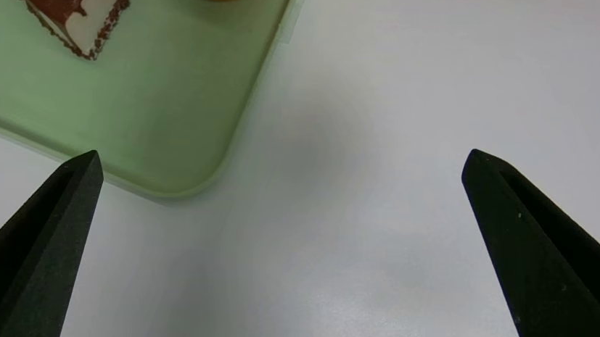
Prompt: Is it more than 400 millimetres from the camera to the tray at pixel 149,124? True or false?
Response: false

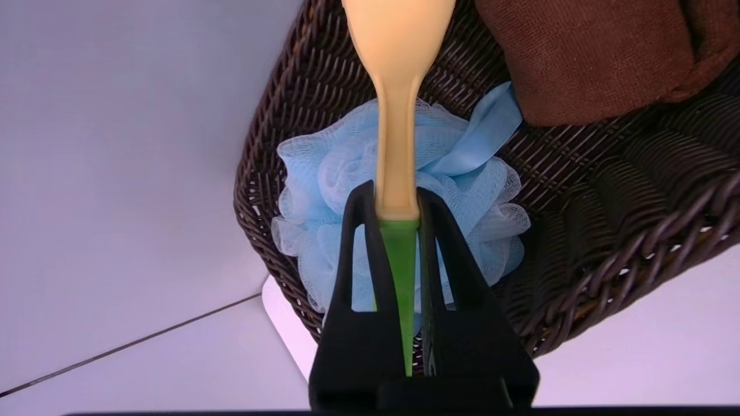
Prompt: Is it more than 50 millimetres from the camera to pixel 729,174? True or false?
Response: true

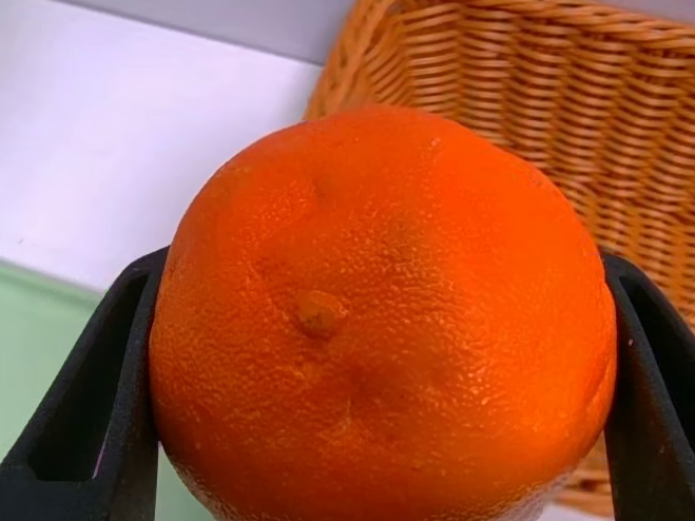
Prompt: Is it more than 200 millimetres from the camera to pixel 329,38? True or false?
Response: true

